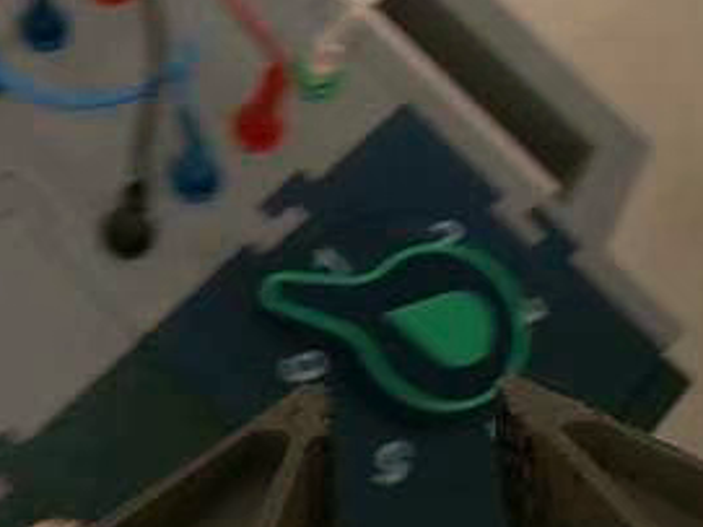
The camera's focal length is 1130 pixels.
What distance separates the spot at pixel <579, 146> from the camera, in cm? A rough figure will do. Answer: ~33 cm
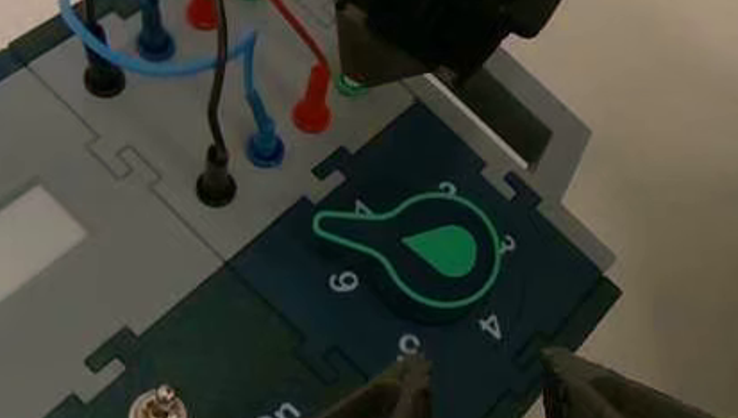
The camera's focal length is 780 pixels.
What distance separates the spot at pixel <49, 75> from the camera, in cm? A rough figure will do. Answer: ~29 cm
